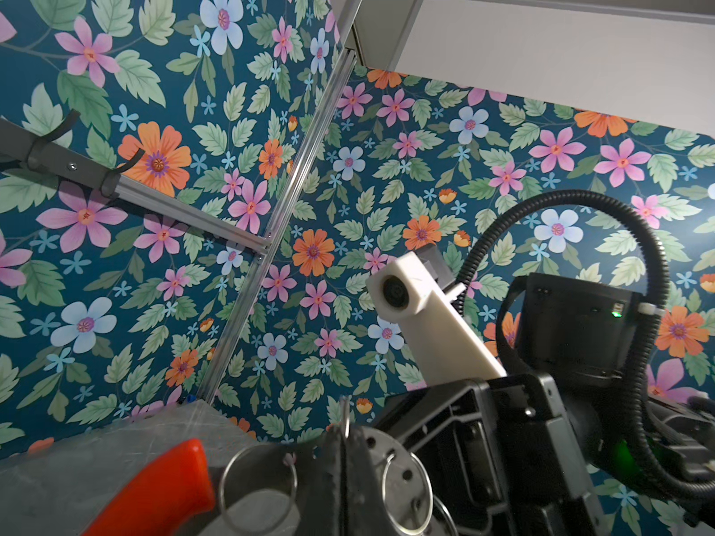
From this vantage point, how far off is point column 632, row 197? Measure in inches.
25.1in
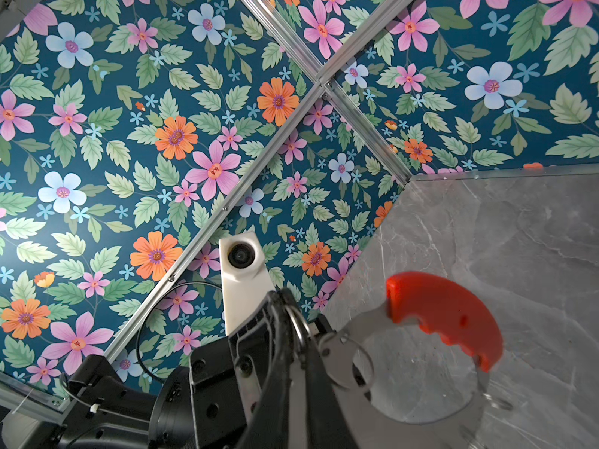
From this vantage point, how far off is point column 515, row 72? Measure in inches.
16.1in
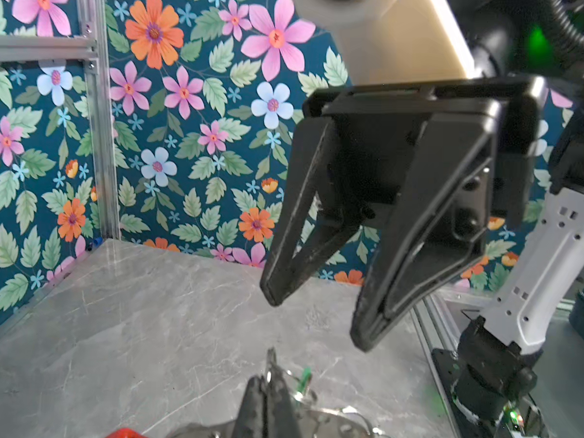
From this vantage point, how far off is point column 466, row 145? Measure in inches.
4.5in
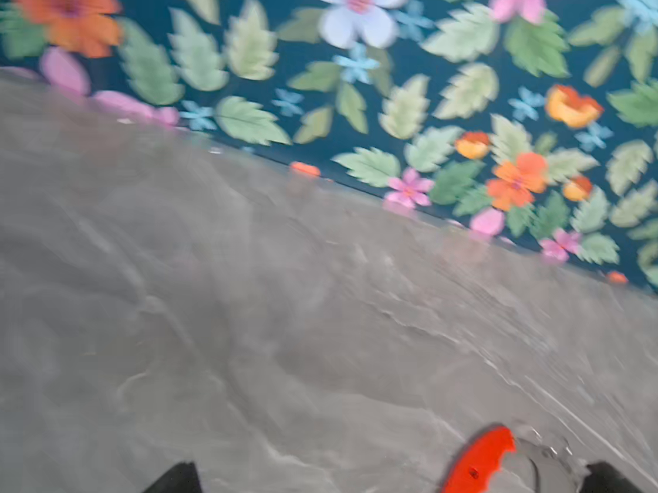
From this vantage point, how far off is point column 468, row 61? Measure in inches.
15.3in
